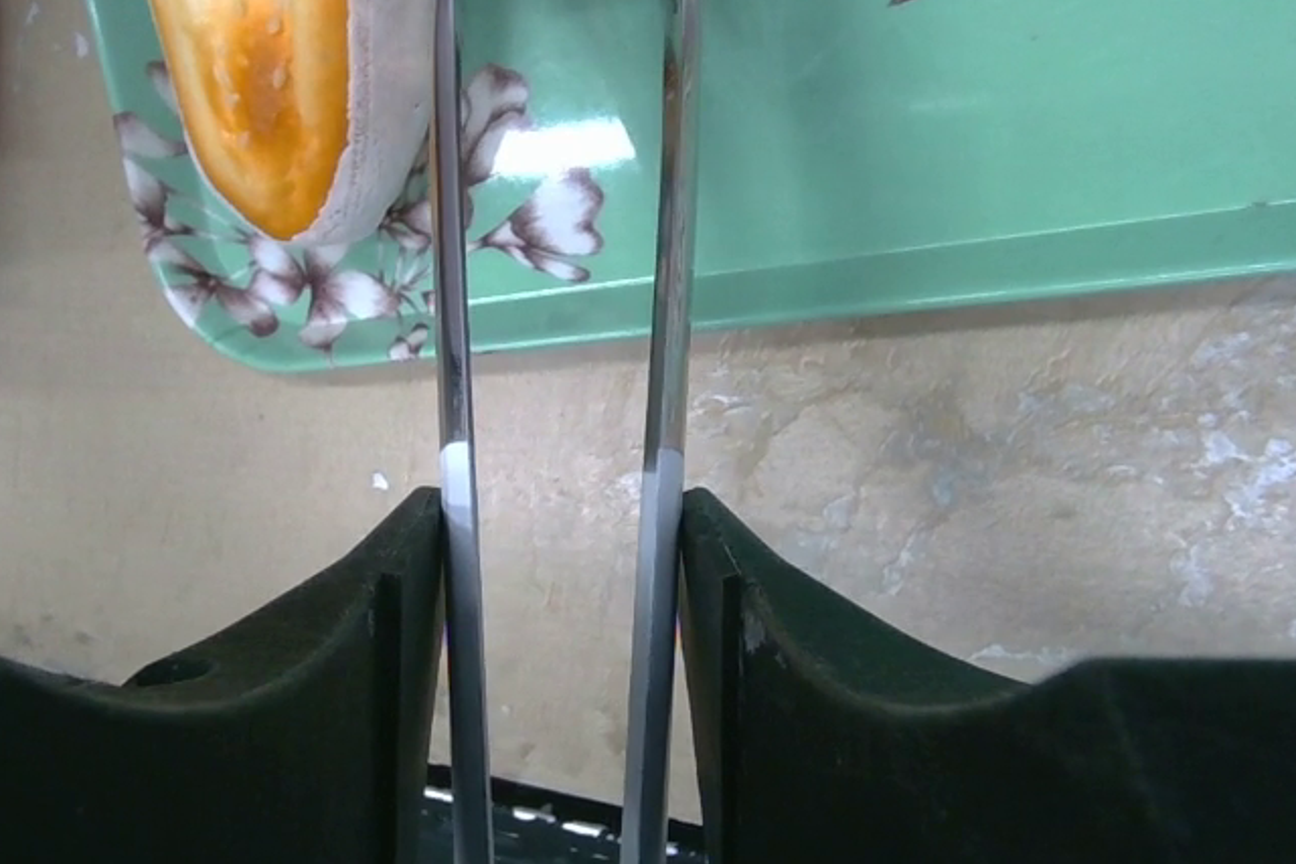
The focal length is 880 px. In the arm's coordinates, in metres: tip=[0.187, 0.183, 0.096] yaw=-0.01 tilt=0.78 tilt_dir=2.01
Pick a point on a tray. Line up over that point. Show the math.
Tray: at (1114, 118)
Going straight down, the gripper lands at: (697, 411)
Gap right in the image ≈ 0.086 m
Gap up in the image ≈ 0.068 m
Image right, in the arm's axes = (cos(yaw), sin(yaw)) = (cos(-0.01), sin(-0.01)) = (1.000, -0.010)
Image up, in the arm's axes = (-sin(yaw), cos(yaw)) = (0.010, 1.000)
Move = gap right × image right + gap up × image up = 0.086 × (1.000, -0.010) + 0.068 × (0.010, 1.000) = (0.087, 0.067) m
Goal = tip + move = (0.187, 0.183) + (0.087, 0.067) = (0.274, 0.250) m
Length of the move = √(0.087² + 0.067²) = 0.110 m
Already lined up (within 0.02 m)? 0.110 ≥ 0.02, so no
